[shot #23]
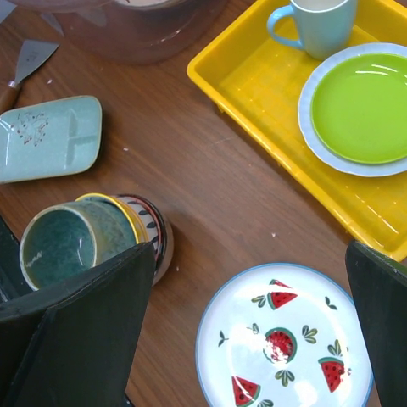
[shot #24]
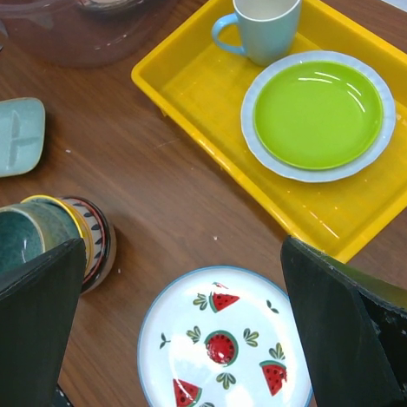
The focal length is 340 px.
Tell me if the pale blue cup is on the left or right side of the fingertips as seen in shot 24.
right
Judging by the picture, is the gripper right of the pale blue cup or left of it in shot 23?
left
